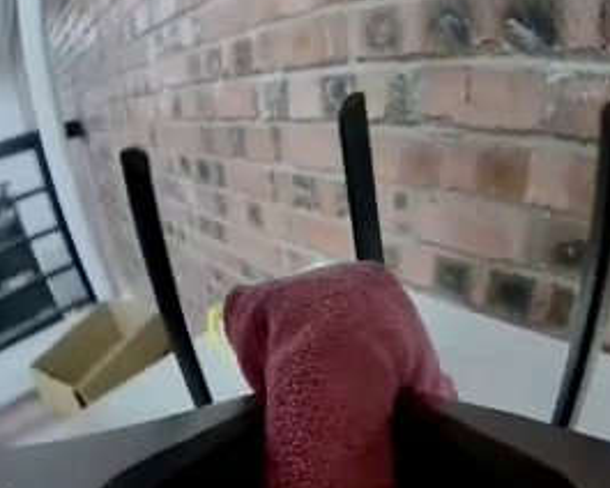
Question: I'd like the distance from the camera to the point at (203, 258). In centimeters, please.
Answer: I'd estimate 82.6 cm.

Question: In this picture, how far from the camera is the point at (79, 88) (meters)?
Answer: About 1.223 m from the camera.

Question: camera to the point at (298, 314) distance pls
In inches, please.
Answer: Its depth is about 4.0 in.

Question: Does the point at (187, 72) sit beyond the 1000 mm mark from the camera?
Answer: no

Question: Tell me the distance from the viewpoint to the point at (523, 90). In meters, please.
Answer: The camera is 0.227 m from the point at (523, 90).

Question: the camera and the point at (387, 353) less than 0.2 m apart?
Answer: yes

